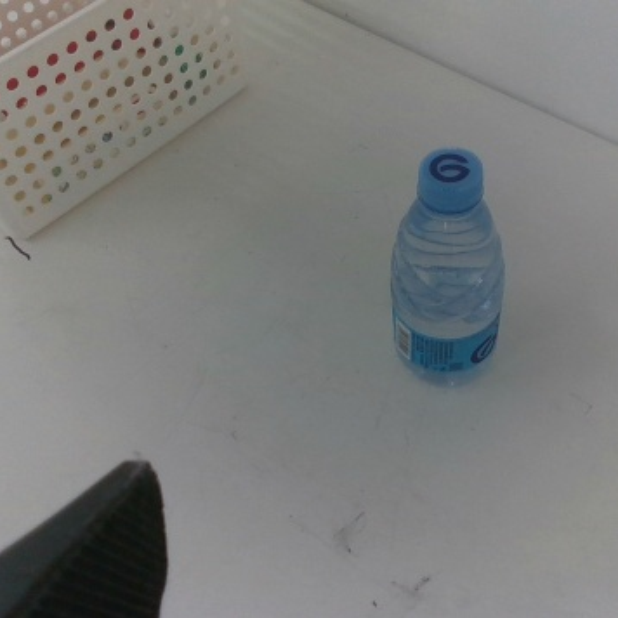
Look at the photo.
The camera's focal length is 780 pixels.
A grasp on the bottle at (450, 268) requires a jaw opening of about 0.064 m.
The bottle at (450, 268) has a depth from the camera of 0.426 m.
